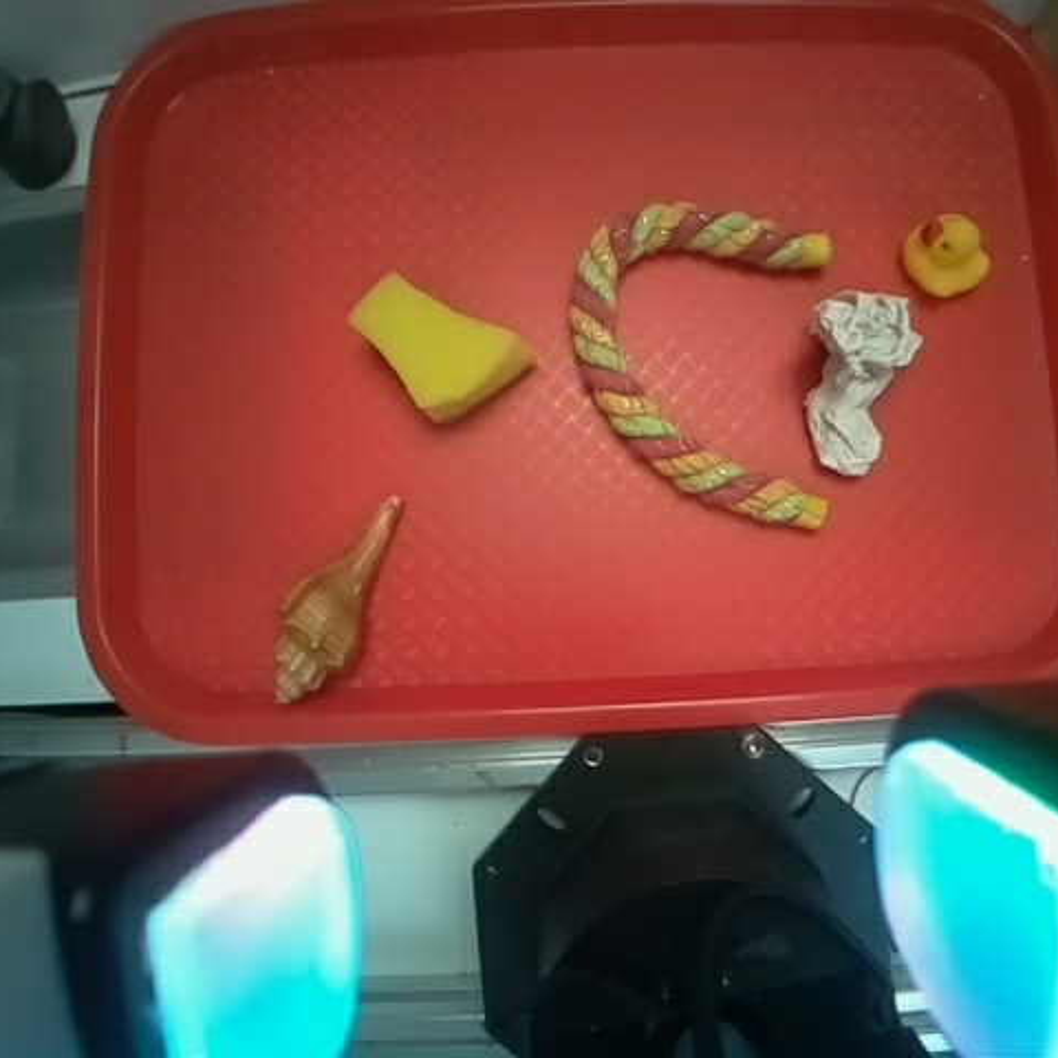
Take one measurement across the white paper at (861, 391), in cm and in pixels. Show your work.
Real size ≈ 7.0 cm
Endpoints: (854, 477), (870, 293)
Apparent size = √((870 − 854)² + (477 − 293)²) = 185 px
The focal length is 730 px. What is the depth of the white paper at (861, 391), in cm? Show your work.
Depth = focal length × real size / apparent size = 730 × 7.0 / 185 = 27.6 cm
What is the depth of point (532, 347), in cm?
29.3
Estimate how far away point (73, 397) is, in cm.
29.1
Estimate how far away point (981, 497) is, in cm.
29.4
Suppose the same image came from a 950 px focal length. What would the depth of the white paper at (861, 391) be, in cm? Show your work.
Depth = focal length × real size / apparent size = 950 × 7.0 / 185 = 35.9 cm
